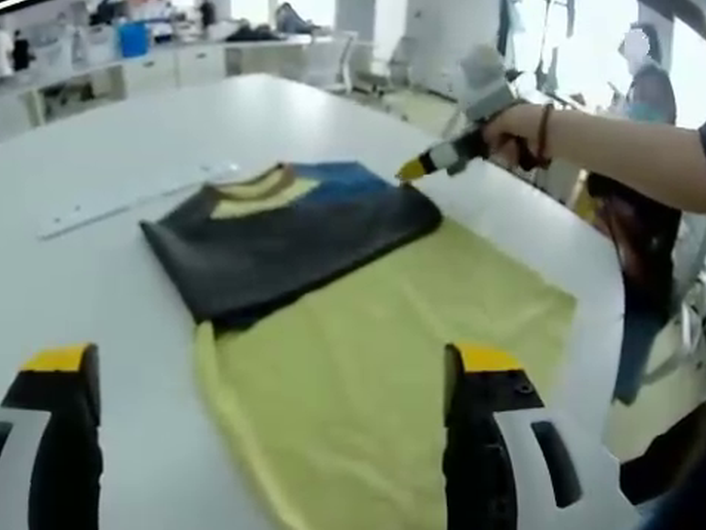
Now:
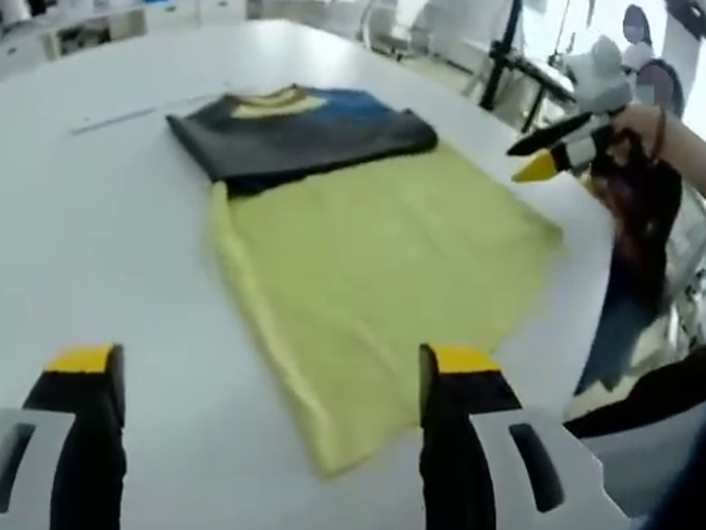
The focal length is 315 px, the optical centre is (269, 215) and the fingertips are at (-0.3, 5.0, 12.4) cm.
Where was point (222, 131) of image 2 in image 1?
[203, 240]
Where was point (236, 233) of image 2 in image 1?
[227, 382]
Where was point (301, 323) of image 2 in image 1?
[307, 481]
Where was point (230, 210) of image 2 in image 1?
[218, 355]
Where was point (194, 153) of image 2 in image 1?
[173, 275]
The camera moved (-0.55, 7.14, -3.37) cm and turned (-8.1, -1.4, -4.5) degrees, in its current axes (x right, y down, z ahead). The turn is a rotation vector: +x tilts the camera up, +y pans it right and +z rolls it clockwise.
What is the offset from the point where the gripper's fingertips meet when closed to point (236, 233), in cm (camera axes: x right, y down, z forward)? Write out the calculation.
Match in image 1: (227, 382)
Lens distortion: too large to triangulate
Depth ~ 24.6 cm
Right of the camera = (x - centre x) * depth / focal length = (236 - 269) * 24.6 / 315 = -2.6 cm
Down from the camera = (y - centre y) * depth / focal length = (233 - 215) * 24.6 / 315 = 1.4 cm
From the fingertips = (right, down, depth) - fingertips = (-2.6, 1.4, 24.6) - (-0.3, 5.0, 12.4) = (-2.3, -3.6, 12.2) cm
Would the fingertips close on that exact spot? no
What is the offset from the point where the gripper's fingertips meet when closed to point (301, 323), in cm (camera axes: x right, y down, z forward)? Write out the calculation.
Match in image 1: (307, 481)
Lens distortion: too large to triangulate
Depth ~ 19.3 cm
Right of the camera ~ 2.1 cm
Down from the camera ~ 6.9 cm
From the fingertips = (right, down, depth) - fingertips = (2.1, 6.9, 19.3) - (-0.3, 5.0, 12.4) = (2.4, 1.9, 6.9) cm
Would the fingertips close on that exact spot? no
